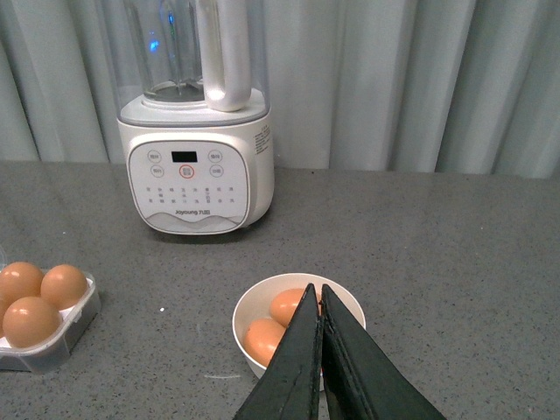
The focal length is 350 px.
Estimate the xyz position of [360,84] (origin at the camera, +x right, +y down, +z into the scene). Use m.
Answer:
(0.148, -0.240, 0.640)

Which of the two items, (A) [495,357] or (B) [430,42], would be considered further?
(B) [430,42]

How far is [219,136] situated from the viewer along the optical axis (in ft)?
1.330

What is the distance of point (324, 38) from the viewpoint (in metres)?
0.593

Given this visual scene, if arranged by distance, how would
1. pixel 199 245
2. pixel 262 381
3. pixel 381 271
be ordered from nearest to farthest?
1. pixel 262 381
2. pixel 381 271
3. pixel 199 245

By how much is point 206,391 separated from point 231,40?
35.1 centimetres

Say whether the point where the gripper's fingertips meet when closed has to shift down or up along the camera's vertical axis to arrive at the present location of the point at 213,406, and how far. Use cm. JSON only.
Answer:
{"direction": "down", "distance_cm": 13.8}

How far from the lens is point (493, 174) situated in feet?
2.295

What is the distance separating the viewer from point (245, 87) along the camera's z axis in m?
0.411

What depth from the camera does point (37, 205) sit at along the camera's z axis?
1.936 ft

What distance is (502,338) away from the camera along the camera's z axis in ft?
1.146

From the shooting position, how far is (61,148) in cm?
70.0

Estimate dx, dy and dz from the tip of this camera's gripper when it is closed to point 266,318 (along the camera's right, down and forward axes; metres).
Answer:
(-0.021, 0.074, 0.227)

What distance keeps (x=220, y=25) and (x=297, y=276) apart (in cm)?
27.9

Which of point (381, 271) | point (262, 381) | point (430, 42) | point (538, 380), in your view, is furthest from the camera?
point (430, 42)

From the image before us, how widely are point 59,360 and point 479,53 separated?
0.763 m

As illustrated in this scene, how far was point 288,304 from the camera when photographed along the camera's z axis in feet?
1.105

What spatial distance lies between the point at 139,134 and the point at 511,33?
24.23 inches

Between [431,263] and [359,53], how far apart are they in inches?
15.29

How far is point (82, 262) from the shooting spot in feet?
1.500

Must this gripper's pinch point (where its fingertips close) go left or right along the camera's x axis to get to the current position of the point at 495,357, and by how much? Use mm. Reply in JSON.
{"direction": "right", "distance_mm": 198}

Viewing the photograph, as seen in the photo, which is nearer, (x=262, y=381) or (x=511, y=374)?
(x=262, y=381)

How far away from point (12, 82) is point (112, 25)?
40.1cm

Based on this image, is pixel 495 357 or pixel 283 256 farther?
pixel 283 256

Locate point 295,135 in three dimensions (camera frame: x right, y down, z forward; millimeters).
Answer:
(29, -156, 685)

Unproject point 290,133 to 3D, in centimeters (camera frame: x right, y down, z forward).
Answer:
(2.0, -15.9, 68.3)

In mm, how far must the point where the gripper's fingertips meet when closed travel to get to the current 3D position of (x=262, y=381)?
38
